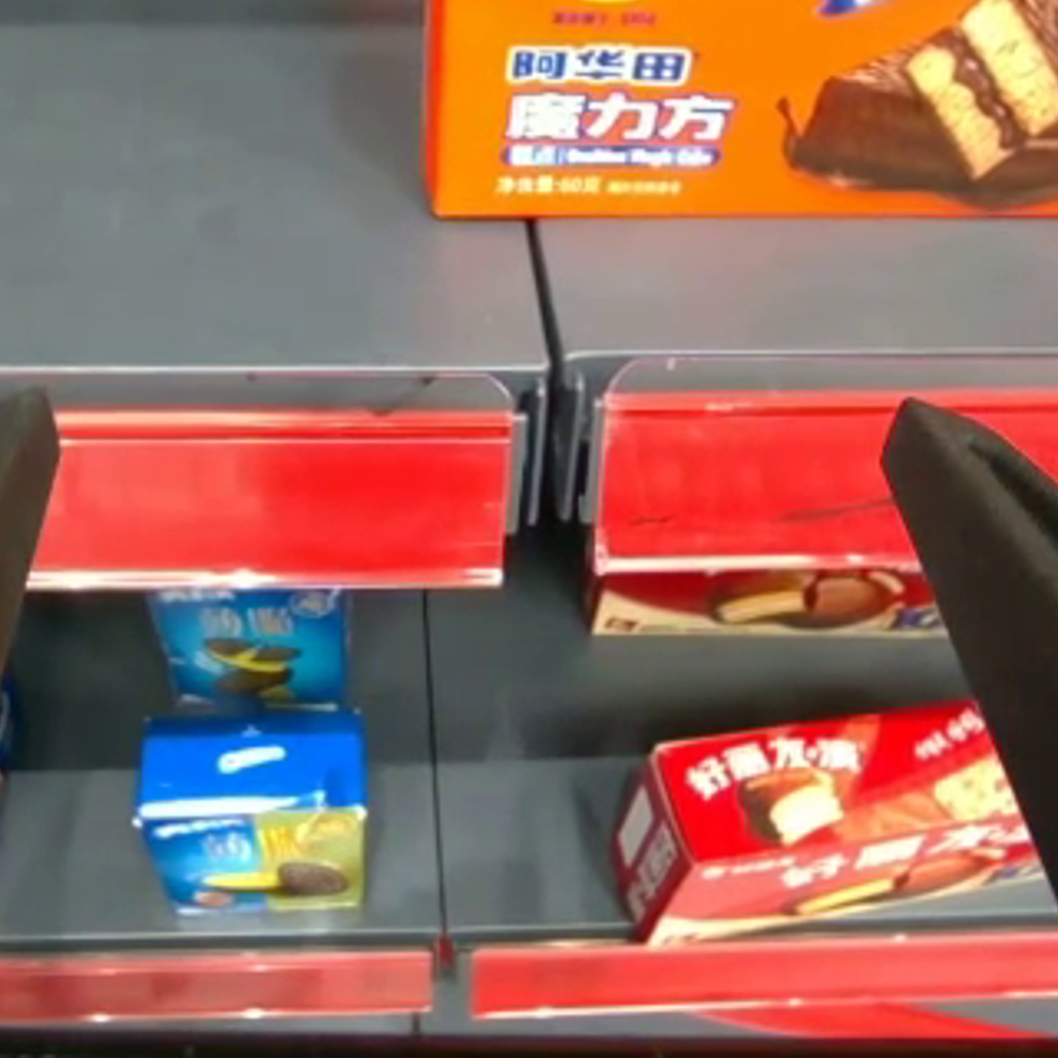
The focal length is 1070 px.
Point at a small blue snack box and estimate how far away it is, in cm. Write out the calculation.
Location: (249, 781)
Edge pixels: (136, 815), (364, 808)
Apparent size = √((364 - 136)² + (815 - 808)²) = 228 px
Actual size ≈ 9.7 cm
Distance from the camera = focal length × actual size / apparent size = 1070 × 9.7 / 228 = 45.5 cm
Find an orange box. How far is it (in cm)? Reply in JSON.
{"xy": [857, 38], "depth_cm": 22.0}
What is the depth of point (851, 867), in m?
0.486
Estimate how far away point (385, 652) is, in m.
0.635
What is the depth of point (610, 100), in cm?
23.0
